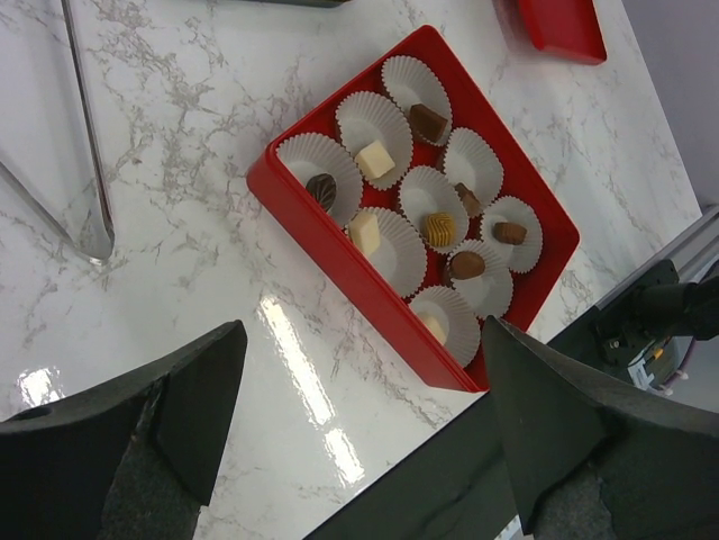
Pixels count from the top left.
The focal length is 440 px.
For this image, determine the depth of the spot at (17, 235). Answer in centimetres.
=> 26.7
Roughly how far is the spot at (99, 209) from the spot at (306, 417) in the actual scene (centimetres)?
=> 20.7
How much distance separates the camera from the spot at (534, 108) (centimetres)?
=> 51.7
Estimate the true distance between the spot at (487, 74) and the spot at (534, 108). Answer in centimetres.
=> 7.6
the spot at (306, 417) further from lens than the spot at (99, 209)
=> Yes
Say the depth of the spot at (76, 63). Answer in centimetres.
=> 29.3
How far is it from the spot at (17, 235) over to the spot at (76, 63) (centimetres)?
=> 12.2
the depth at the spot at (173, 267) (centimetres)?
=> 30.7
